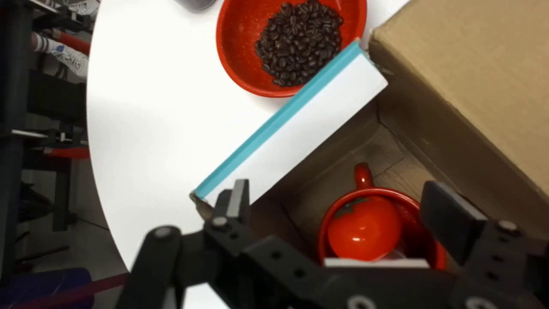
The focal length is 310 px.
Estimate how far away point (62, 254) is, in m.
1.453
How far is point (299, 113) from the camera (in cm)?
19.3
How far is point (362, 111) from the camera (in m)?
0.277
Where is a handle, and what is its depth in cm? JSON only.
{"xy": [363, 174], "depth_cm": 26.3}
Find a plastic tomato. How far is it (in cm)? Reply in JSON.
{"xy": [364, 230], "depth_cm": 22.9}
